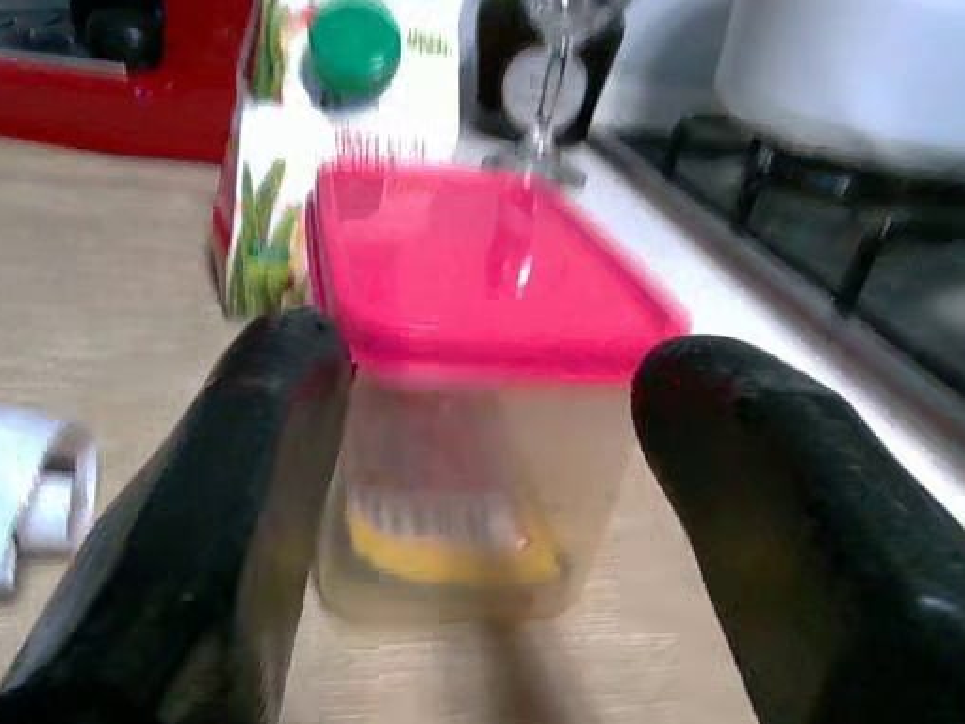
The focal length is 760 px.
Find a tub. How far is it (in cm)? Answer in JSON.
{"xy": [477, 393], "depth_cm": 12.9}
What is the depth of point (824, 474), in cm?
6.6
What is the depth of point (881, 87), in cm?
40.0
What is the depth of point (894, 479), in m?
0.065
